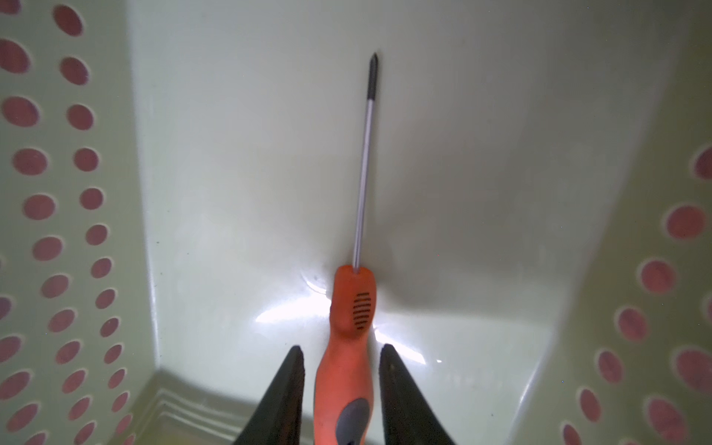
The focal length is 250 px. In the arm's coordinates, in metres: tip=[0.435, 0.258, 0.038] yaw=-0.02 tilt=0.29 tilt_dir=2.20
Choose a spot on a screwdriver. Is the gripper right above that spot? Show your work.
Screwdriver: at (348, 308)
Where the gripper would land: (348, 358)
Gap right in the image ≈ -0.001 m
Gap up in the image ≈ 0.017 m
Image right, in the arm's axes = (cos(yaw), sin(yaw)) = (cos(-0.02), sin(-0.02)) = (1.000, -0.020)
Image up, in the arm's axes = (-sin(yaw), cos(yaw)) = (0.020, 1.000)
Move = gap right × image right + gap up × image up = -0.001 × (1.000, -0.020) + 0.017 × (0.020, 1.000) = (-0.001, 0.017) m
New position = tip + move = (0.435, 0.258) + (-0.001, 0.017) = (0.434, 0.275) m
Distance to move = √((-0.001)² + 0.017²) = 0.017 m
Lined up (within 0.02 m)? 0.017 < 0.02, so yes
